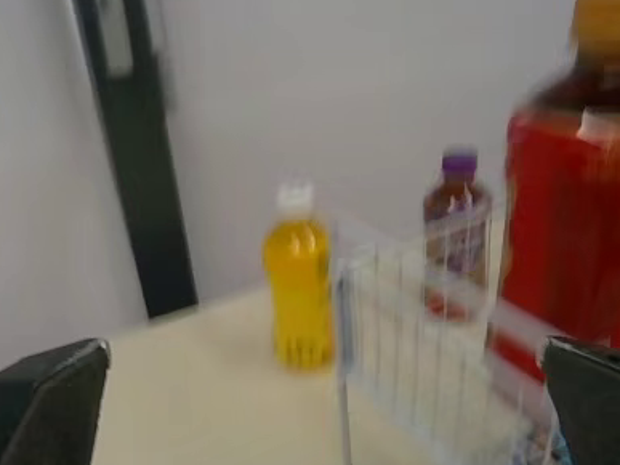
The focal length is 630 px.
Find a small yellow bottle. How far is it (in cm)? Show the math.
Location: (300, 289)
Endpoints: (294, 185), (300, 371)
Apparent size = √((300 − 294)² + (371 − 185)²) = 186 px
True size ≈ 16.1 cm
Depth = focal length × true size ÷ apparent size = 630 × 16.1 ÷ 186 = 54.5 cm
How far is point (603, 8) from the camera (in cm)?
18.6
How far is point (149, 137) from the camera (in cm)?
70.9
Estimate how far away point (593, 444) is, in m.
0.087
